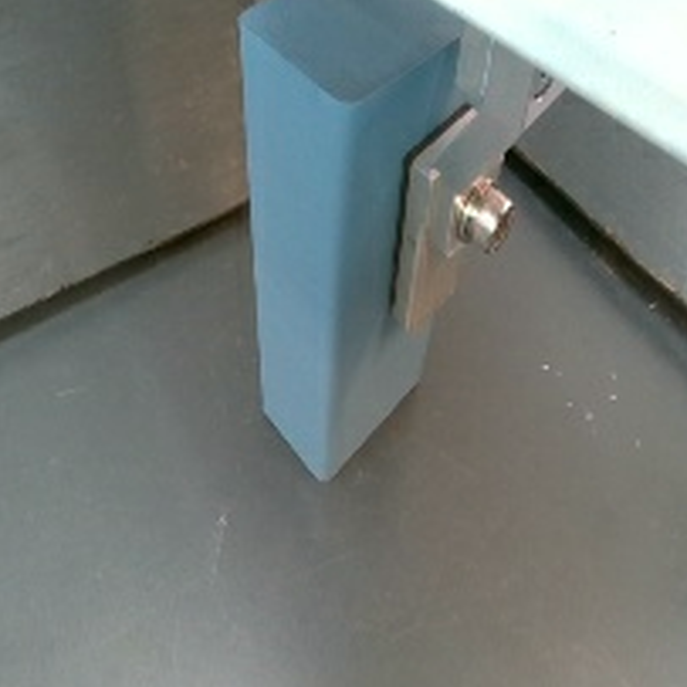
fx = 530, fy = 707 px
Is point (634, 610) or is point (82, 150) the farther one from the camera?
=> Point (82, 150).
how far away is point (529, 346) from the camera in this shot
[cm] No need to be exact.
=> Around 20 cm.
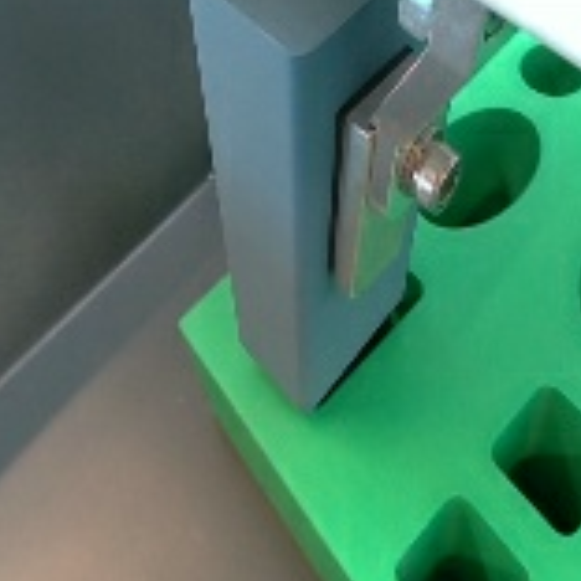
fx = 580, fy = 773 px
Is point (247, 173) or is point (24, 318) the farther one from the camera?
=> Point (24, 318).
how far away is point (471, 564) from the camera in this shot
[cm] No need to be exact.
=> Around 18 cm.
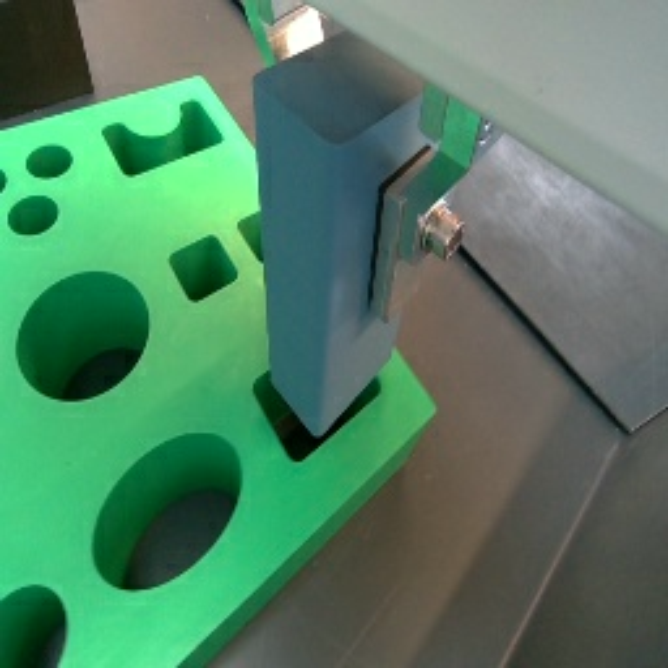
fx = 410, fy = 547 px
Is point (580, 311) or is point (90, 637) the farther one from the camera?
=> Point (580, 311).
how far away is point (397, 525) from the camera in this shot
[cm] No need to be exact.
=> Around 21 cm.
